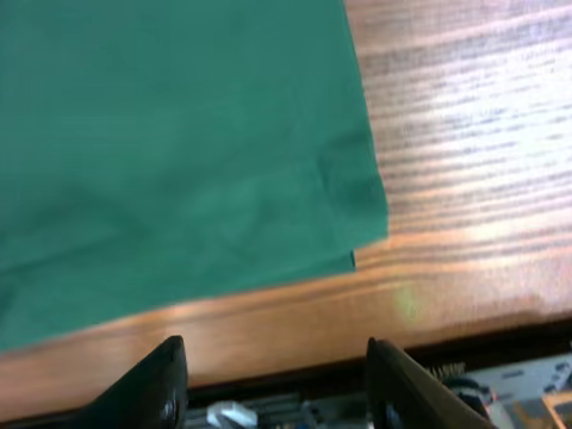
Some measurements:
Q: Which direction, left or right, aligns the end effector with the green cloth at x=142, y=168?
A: I'd say left.
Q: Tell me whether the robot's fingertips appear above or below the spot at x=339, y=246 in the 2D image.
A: The robot's fingertips appear below the spot at x=339, y=246 in the 2D image.
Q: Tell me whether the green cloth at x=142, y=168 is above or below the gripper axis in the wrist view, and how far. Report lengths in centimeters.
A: About 1.9 cm up.
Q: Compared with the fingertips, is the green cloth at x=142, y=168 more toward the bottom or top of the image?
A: The green cloth at x=142, y=168 is nearer the top of the image than the fingertips.
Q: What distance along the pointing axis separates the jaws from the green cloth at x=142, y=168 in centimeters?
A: Approximately 8.7 cm.
